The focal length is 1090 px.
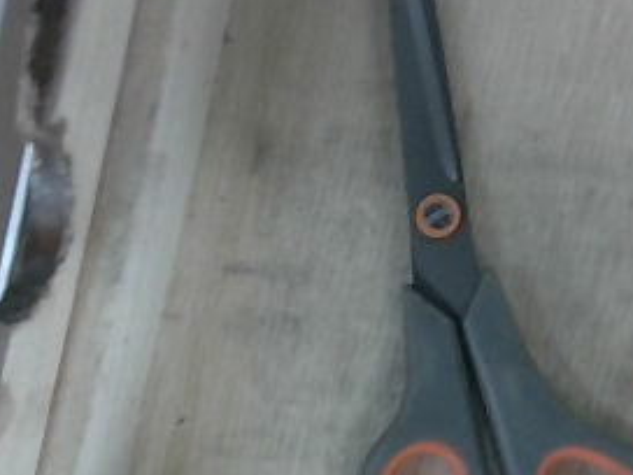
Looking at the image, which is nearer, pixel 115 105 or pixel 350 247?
pixel 115 105

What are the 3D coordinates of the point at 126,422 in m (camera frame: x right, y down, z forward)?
(-0.048, 0.047, 0.271)

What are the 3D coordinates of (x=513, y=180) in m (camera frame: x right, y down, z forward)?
(0.047, -0.014, 0.266)

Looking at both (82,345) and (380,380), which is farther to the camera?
(380,380)

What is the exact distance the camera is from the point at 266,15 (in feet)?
0.913

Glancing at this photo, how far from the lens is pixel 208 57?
0.272m

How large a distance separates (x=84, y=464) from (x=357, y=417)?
0.068 m

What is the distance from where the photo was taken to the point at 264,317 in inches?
10.80

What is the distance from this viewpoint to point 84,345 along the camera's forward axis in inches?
9.50

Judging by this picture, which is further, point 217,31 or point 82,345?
point 217,31

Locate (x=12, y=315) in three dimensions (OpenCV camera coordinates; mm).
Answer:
(-62, 16, 219)

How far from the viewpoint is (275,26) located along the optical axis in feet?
0.911

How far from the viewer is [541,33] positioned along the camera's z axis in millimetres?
267

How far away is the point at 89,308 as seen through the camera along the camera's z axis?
0.242 metres

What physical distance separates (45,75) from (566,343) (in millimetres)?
135

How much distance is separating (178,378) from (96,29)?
0.095 metres

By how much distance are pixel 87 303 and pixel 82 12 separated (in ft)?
0.210

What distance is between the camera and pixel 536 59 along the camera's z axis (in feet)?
0.875

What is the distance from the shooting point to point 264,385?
27.3cm

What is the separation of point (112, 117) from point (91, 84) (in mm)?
14
